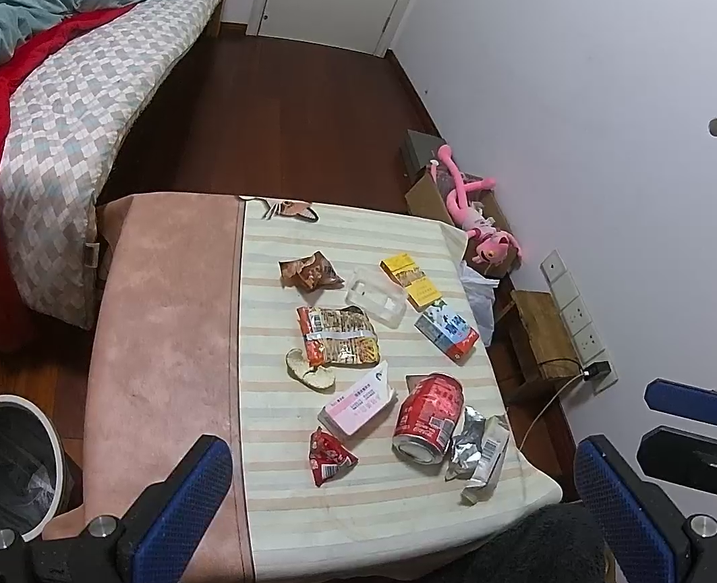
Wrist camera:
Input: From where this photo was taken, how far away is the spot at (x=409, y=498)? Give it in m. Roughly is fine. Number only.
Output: 0.44
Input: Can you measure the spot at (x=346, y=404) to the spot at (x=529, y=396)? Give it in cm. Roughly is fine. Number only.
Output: 82
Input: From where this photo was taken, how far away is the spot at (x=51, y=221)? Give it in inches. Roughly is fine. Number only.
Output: 21
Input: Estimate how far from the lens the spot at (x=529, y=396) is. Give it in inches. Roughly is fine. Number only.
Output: 43
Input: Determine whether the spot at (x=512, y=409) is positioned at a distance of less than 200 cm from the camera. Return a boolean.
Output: True
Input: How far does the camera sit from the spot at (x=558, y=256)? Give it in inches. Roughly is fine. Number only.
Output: 44
